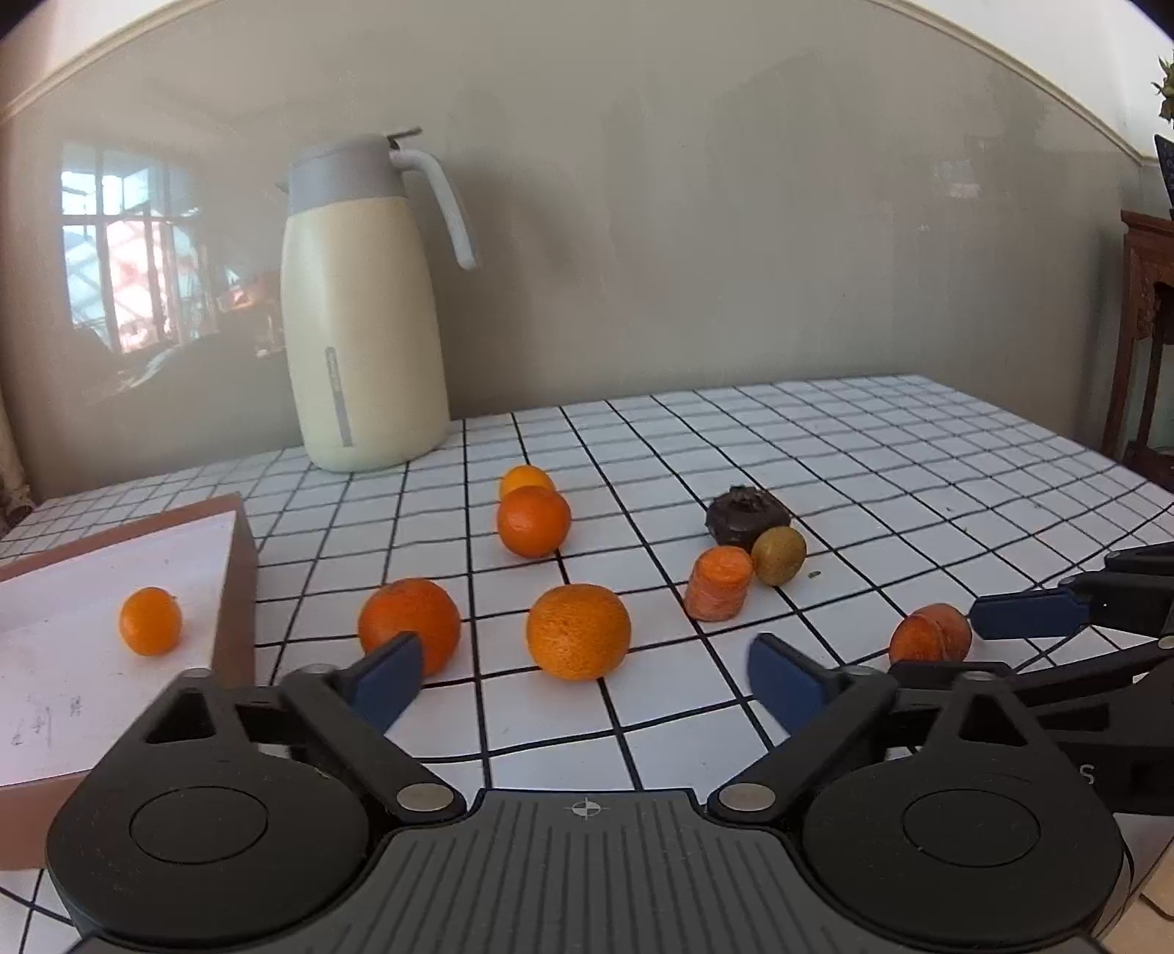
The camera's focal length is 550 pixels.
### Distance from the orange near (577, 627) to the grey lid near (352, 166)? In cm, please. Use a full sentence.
The segment joining the grey lid near (352, 166) and the orange near (577, 627) has a length of 37.4cm.

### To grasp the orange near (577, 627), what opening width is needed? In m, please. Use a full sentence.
The orange near (577, 627) has a width of 0.039m.

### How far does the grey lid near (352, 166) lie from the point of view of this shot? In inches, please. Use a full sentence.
The grey lid near (352, 166) lies at roughly 13.0in from the camera.

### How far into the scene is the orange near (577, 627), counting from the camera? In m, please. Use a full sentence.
In this image, the depth of the orange near (577, 627) is roughly 0.194m.

